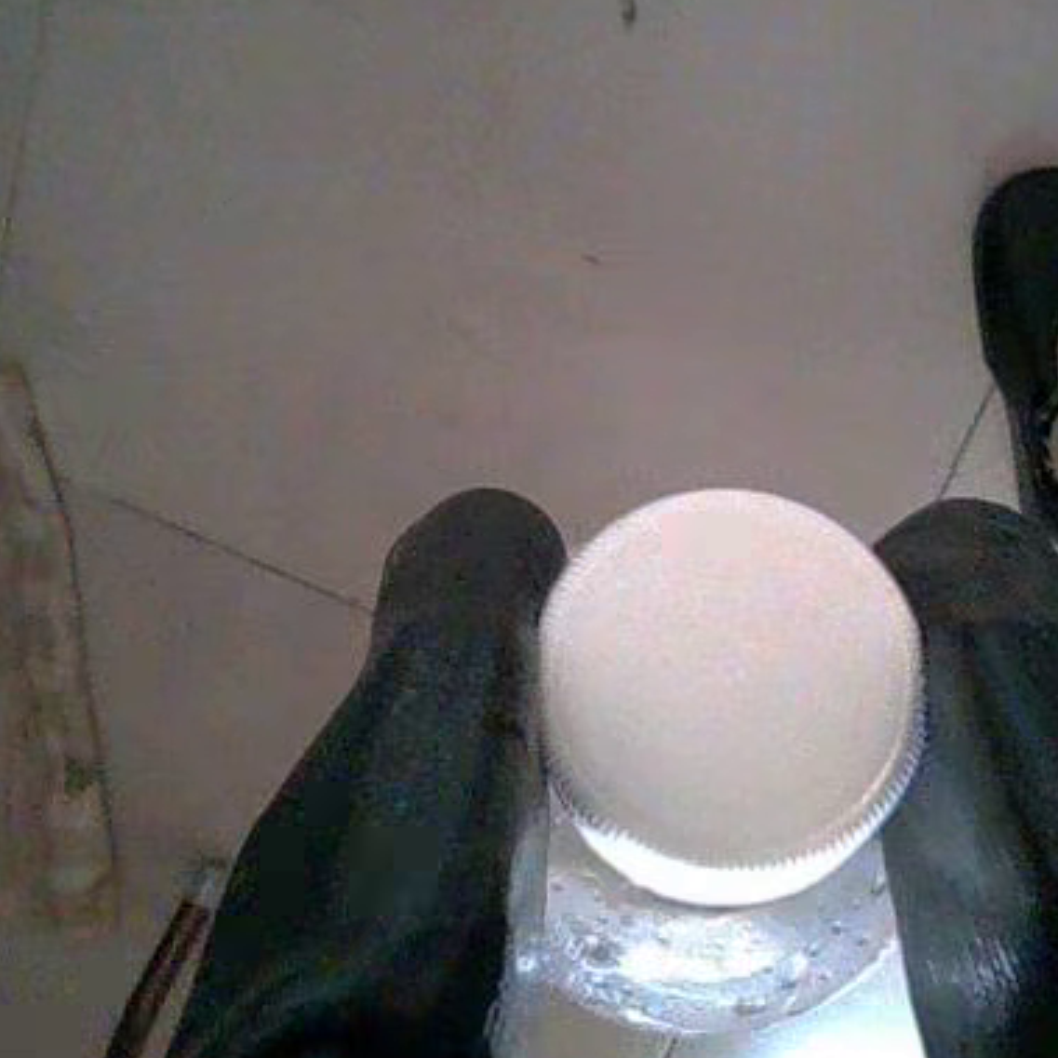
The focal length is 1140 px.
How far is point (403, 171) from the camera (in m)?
0.616
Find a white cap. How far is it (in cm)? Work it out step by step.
Pixel: (732, 640)
Edges: (729, 492), (729, 905)
Size in the image = 905 - 492 = 413 px
Physical size ≈ 2.9 cm
Distance from the camera = focal length × physical size / size in the image = 1140 × 2.9 / 413 = 8.0 cm
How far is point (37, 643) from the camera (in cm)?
72.8
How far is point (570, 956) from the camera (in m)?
0.094
